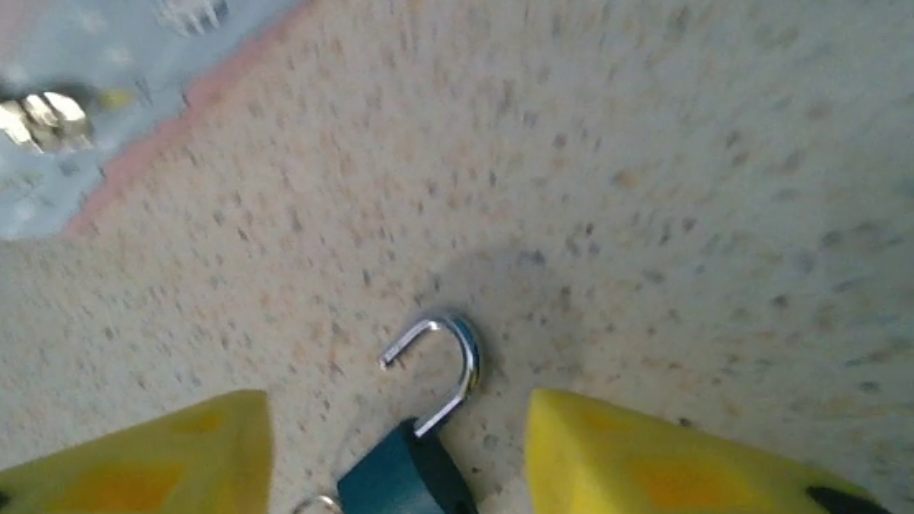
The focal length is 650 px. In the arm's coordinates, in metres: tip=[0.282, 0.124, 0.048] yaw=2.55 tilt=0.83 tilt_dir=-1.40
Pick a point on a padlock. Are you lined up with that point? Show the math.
Padlock: pixel (407, 506)
Where the gripper would land if lowered vertically: (522, 378)
Offset right in the picture ~ -0.018 m
Offset up in the picture ~ -0.024 m
Picture right, in the arm's axes = (cos(yaw), sin(yaw)) = (cos(2.55), sin(2.55)) = (-0.830, 0.558)
Picture up, in the arm's axes = (-sin(yaw), cos(yaw)) = (-0.558, -0.830)
Move = offset right * picture right + offset up * picture up = -0.018 * (-0.830, 0.558) + (-0.024) * (-0.558, -0.830) = (0.028, 0.010) m
New position = tip + move = (0.282, 0.124) + (0.028, 0.010) = (0.310, 0.134) m
Distance to move = sqrt(0.028**2 + 0.010**2) = 0.030 m
Lined up (within 0.02 m)? 0.030 >= 0.02, so no
